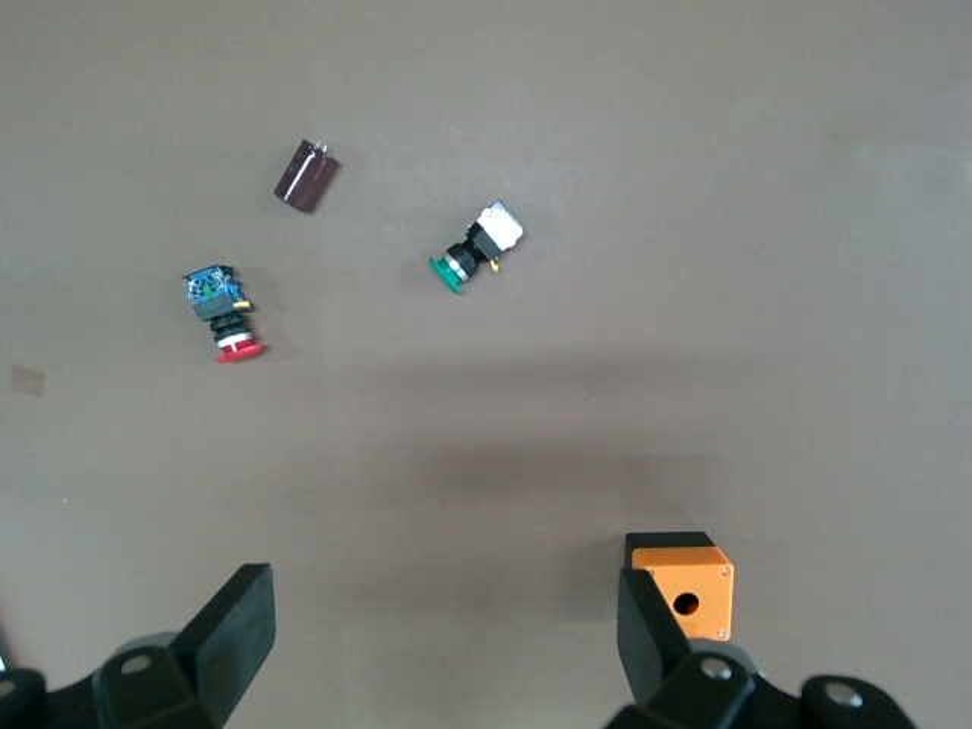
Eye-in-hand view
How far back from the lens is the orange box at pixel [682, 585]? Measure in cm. Maybe 48.9 centimetres.
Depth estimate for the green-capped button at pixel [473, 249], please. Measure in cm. It's about 48.1 centimetres away.
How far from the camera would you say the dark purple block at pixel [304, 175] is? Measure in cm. Looks like 46.9 centimetres.
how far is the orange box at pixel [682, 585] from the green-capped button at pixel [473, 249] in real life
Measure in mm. Straight line: 329 millimetres.
